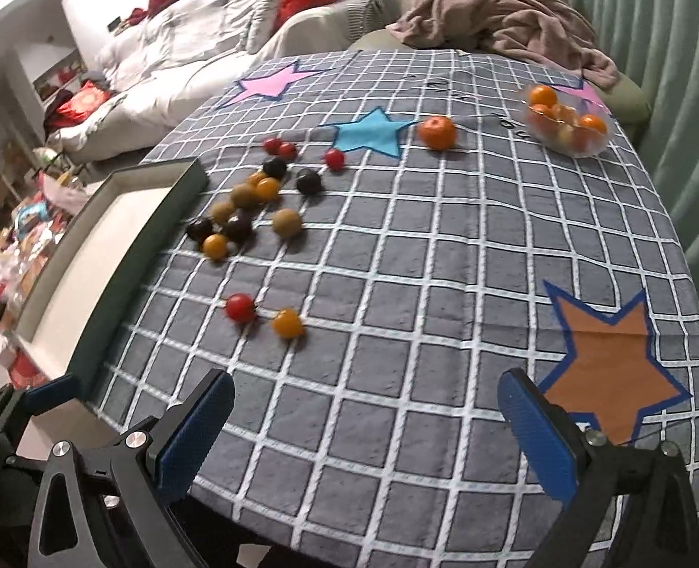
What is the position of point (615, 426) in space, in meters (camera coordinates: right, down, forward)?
(0.168, 0.092, 0.130)

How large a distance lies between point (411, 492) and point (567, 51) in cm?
106.0

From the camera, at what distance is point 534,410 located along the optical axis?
7.7 centimetres

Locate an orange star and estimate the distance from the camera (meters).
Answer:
(612, 362), 0.152 meters

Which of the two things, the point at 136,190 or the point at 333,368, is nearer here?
the point at 333,368

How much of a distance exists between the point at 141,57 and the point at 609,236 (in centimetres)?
273.6

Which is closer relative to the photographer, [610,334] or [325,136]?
[610,334]

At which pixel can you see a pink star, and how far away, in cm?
[270,83], 50.9 cm

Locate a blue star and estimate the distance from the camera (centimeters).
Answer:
[367, 136], 32.2 centimeters

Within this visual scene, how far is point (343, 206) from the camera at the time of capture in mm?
269

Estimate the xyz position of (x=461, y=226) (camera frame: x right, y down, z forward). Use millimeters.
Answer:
(88, -45, 233)

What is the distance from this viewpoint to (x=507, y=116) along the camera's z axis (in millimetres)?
316

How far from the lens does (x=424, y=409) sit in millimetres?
166

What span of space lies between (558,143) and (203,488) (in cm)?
44.4

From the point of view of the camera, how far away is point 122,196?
368mm

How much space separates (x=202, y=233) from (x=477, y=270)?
0.236 metres

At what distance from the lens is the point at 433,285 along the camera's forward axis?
21.0 cm

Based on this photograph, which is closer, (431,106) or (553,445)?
(553,445)

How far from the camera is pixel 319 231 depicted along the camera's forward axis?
256 mm

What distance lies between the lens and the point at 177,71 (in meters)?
1.238
